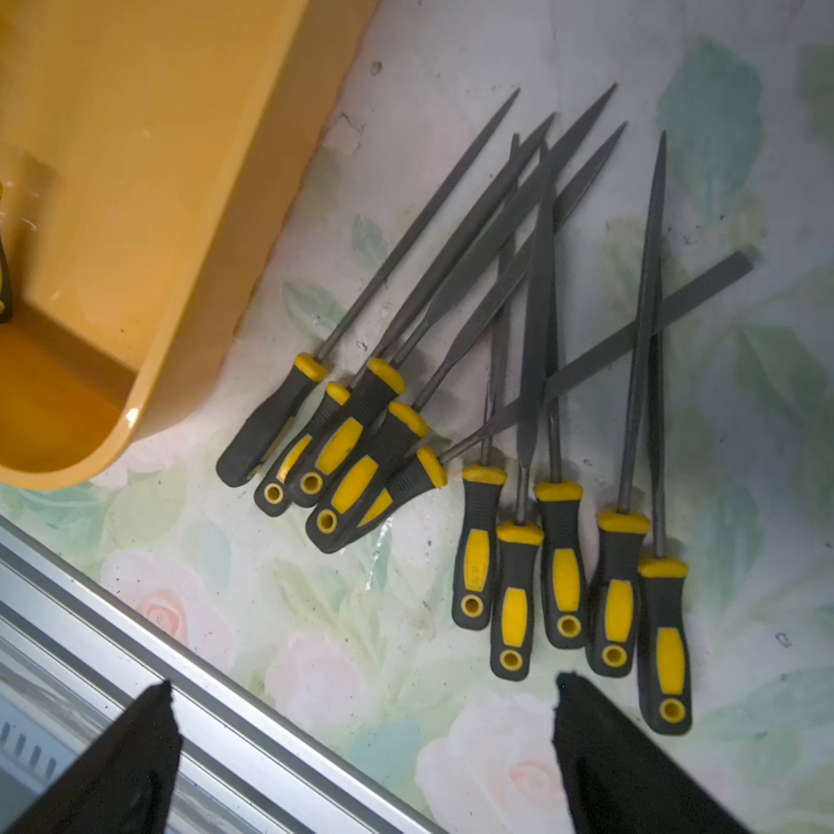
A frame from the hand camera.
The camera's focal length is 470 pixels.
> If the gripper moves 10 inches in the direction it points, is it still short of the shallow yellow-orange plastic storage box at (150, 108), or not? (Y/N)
N
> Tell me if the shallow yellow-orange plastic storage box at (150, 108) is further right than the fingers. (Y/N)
N
